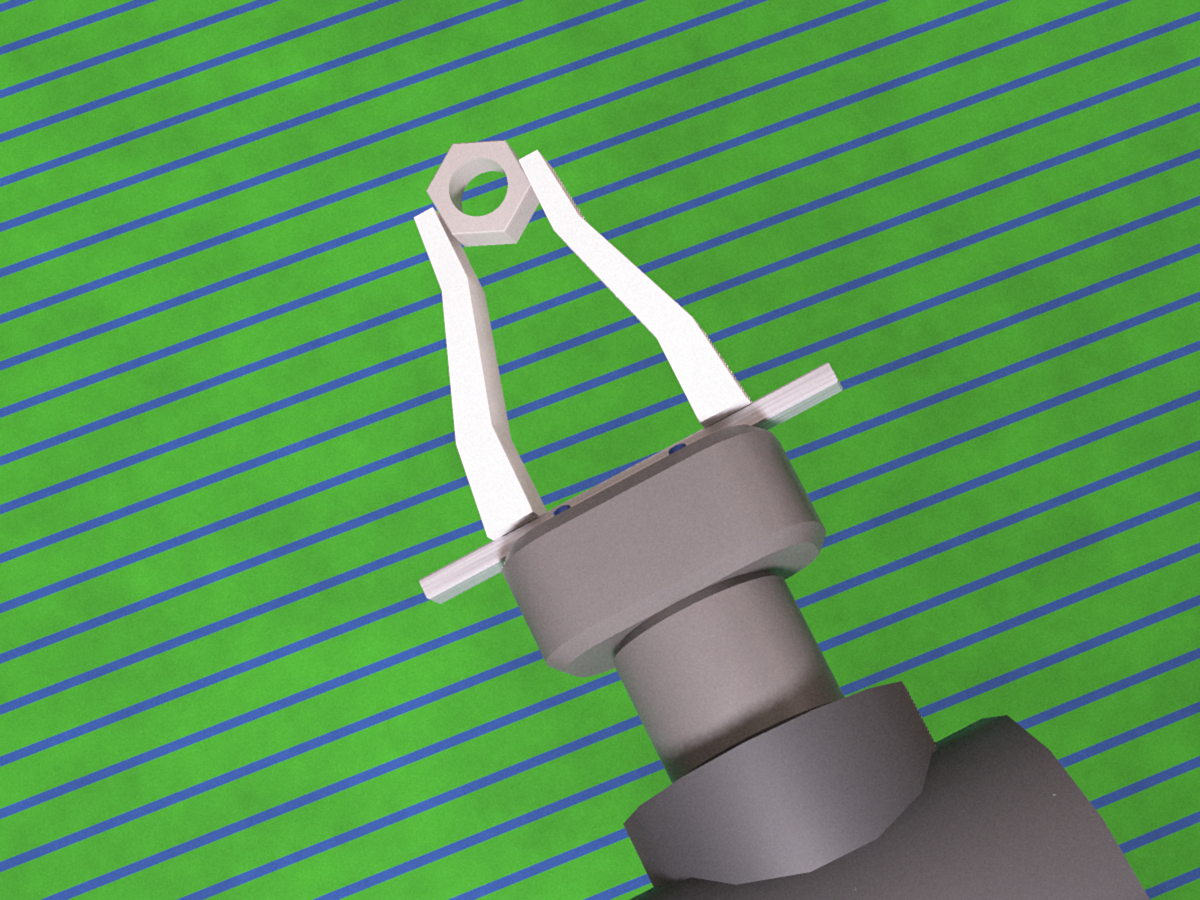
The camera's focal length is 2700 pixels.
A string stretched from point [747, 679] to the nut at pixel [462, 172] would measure 16.6 cm.
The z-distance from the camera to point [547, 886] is 164.8 cm.
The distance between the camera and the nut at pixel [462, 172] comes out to 74.2 cm.
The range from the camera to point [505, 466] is 71.4 cm.
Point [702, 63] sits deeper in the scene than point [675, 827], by 117.1 cm.
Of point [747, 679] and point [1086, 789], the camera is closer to point [747, 679].
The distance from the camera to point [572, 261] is 178.8 cm.
